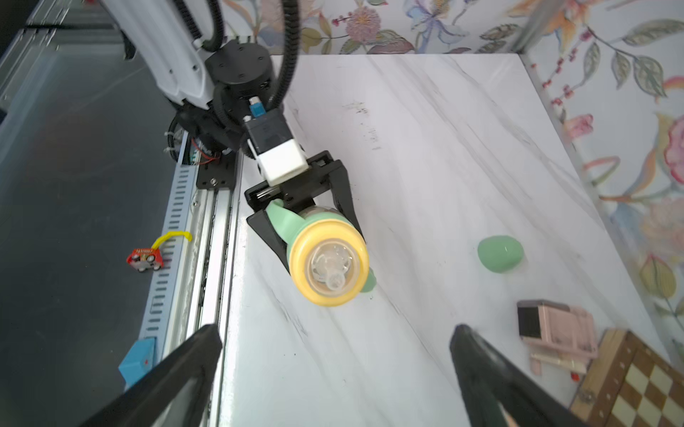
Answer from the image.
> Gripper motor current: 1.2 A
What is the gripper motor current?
1.2 A
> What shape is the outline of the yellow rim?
Round, like a ring.
> Figure out whether the pink-and-black boxy bottle seen at (x=555, y=325) lies left or right of the hand.
right
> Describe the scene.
A robot arm with a black gripper holds a green and yellow item with a clear tip over a white marble-patterned surface. A green rounded object, a pink and black boxy item and a checkered wooden box are on the right, with floral-patterned walls behind. On the left are a metal rail, a dark surface, a blue block and a small red toy-like object.
> If the end effector travels 9 cm straight along where it's pointed, does it stop short of the pink-and-black boxy bottle seen at (x=555, y=325)? (Y/N)
Y
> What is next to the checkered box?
The pink and black boxy item is next to the checkered box.
